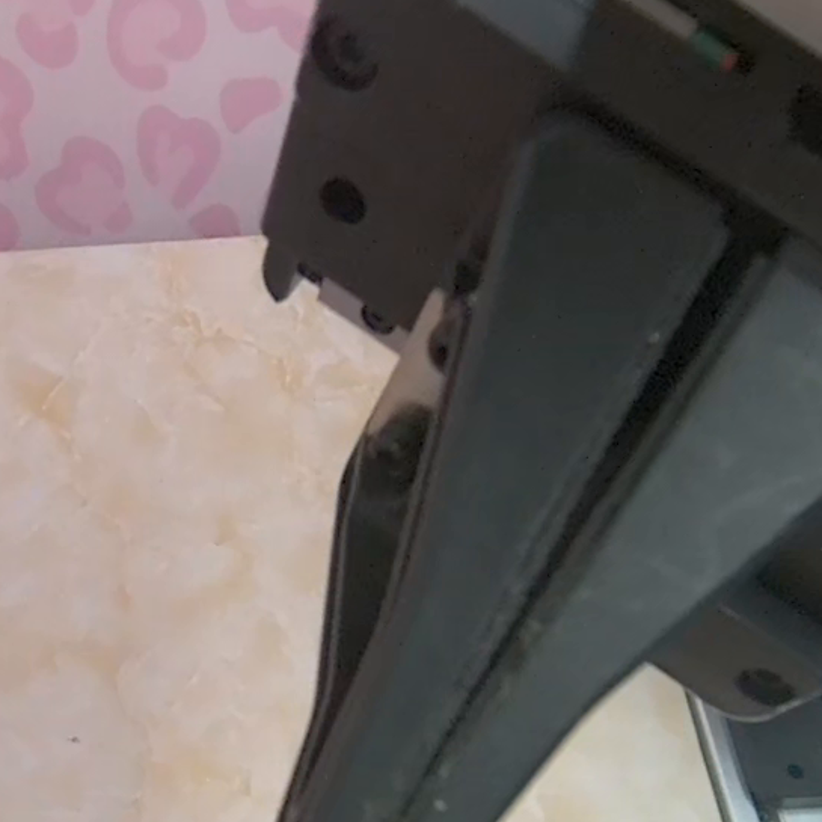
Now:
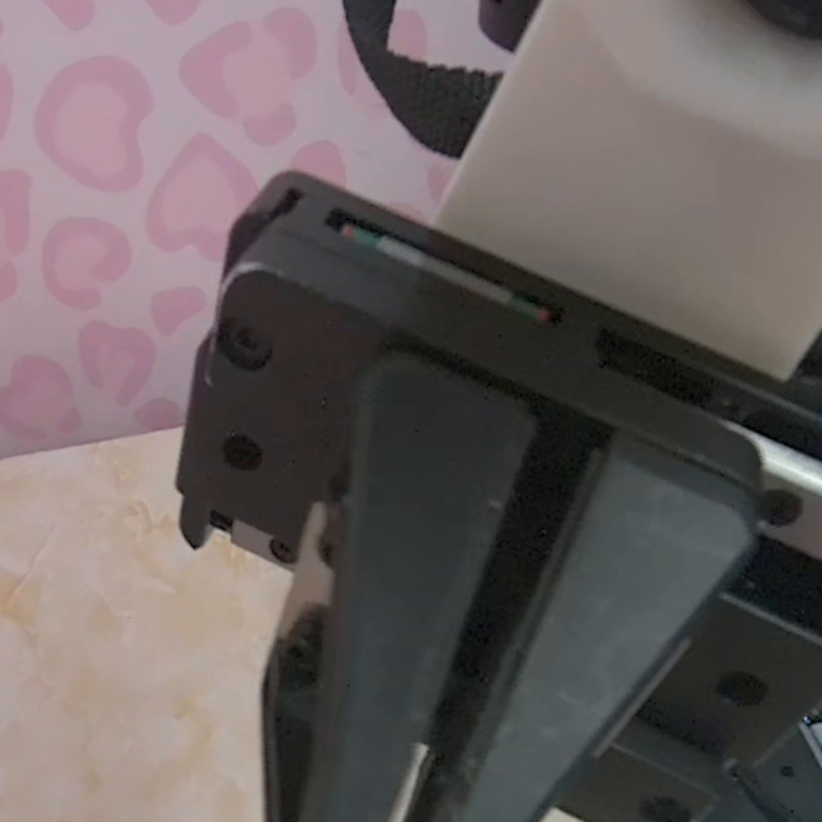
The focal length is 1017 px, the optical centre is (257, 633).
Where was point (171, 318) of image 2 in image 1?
[241, 114]
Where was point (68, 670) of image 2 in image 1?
[105, 480]
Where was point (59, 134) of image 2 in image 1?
out of view
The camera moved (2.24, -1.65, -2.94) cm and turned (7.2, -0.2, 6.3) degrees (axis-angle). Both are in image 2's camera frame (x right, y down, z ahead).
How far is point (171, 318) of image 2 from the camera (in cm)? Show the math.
Same point in image 1: (241, 114)
Lens distortion: small, but non-square pixels can throw off triangulation
Depth by eye ≈ 68.8 cm
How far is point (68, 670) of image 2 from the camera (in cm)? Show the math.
Same point in image 1: (105, 480)
Lens distortion: small, but non-square pixels can throw off triangulation
Depth by eye ≈ 54.0 cm
